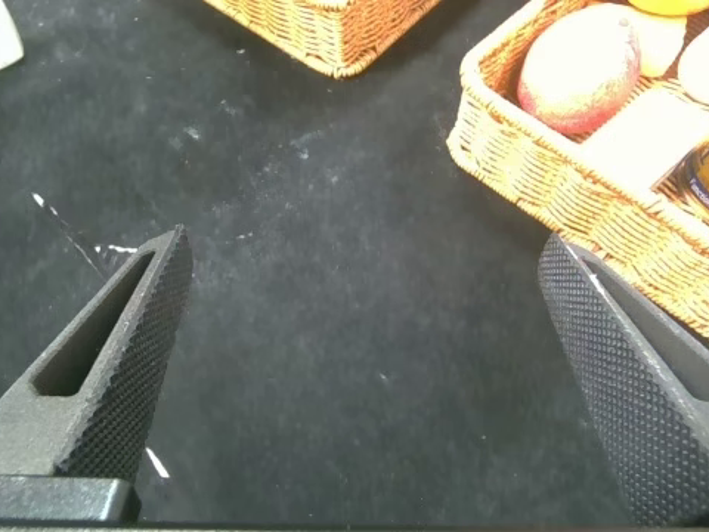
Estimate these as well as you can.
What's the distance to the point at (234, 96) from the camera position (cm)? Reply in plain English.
The depth is 37.8 centimeters.
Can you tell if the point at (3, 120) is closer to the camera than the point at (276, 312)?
no
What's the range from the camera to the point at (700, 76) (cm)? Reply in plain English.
Roughly 32.7 centimeters from the viewpoint.
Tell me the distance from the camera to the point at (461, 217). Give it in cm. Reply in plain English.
The point at (461, 217) sits about 31.9 centimeters away.
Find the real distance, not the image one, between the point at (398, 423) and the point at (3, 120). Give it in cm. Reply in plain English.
Somewhere around 39.5 centimeters.
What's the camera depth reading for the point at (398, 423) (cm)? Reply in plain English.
26.6 centimeters or so.
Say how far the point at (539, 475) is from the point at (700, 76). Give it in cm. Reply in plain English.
I'd say 27.9 centimeters.
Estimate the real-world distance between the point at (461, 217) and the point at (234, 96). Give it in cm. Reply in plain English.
Somewhere around 20.4 centimeters.
